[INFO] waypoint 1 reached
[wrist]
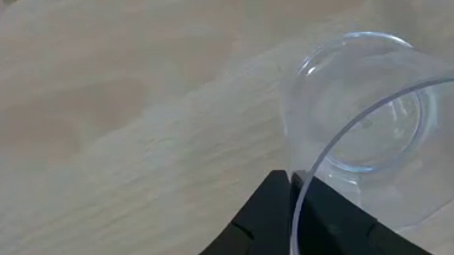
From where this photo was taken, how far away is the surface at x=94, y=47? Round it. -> 20 centimetres
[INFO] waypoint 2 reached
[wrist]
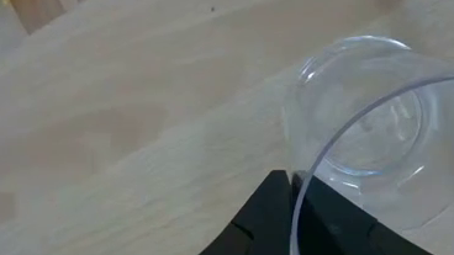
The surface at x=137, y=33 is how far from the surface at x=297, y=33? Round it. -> 8 centimetres
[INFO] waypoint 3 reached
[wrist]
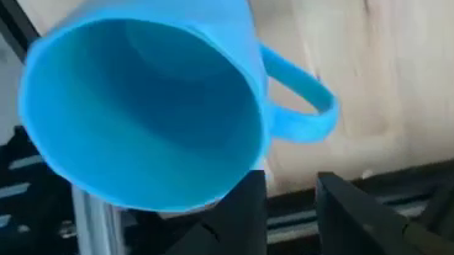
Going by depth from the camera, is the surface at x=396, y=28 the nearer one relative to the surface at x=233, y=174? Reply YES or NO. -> NO
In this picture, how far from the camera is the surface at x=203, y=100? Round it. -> 22 centimetres
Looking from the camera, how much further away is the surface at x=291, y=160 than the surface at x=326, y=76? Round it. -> 5 centimetres
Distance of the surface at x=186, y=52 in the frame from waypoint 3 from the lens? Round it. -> 22 centimetres
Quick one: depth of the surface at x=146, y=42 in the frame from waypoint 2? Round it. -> 21 centimetres
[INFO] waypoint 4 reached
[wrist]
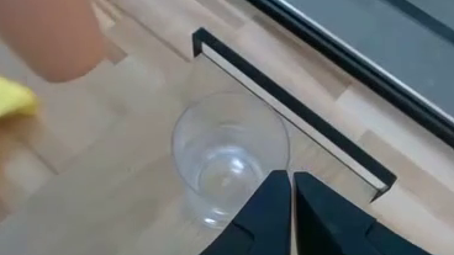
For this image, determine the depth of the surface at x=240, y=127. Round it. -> 34 centimetres
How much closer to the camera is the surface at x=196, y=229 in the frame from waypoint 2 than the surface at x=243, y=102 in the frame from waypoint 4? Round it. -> 15 centimetres
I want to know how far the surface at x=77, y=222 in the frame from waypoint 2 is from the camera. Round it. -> 22 centimetres
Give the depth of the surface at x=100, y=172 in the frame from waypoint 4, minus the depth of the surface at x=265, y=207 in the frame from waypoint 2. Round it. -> 24 centimetres
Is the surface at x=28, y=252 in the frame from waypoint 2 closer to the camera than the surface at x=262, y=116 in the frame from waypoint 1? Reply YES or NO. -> NO
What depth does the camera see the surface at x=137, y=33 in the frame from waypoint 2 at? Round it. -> 21 centimetres
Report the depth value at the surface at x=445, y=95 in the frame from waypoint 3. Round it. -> 24 centimetres
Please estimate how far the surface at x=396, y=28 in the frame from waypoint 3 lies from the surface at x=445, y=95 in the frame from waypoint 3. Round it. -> 6 centimetres
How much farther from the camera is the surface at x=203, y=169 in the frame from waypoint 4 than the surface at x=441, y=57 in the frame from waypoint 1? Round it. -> 15 centimetres
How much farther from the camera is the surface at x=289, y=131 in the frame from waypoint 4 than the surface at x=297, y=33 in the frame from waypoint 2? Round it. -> 15 centimetres
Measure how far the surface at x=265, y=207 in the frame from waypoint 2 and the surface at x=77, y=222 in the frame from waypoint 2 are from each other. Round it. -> 17 centimetres
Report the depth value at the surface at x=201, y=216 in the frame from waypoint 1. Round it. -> 20 centimetres
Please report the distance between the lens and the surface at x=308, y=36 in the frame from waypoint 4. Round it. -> 56 centimetres
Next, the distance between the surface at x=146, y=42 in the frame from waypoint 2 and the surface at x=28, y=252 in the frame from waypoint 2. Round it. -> 13 centimetres
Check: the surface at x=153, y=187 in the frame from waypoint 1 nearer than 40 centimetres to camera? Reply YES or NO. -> YES
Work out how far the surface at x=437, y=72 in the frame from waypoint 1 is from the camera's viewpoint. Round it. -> 17 centimetres
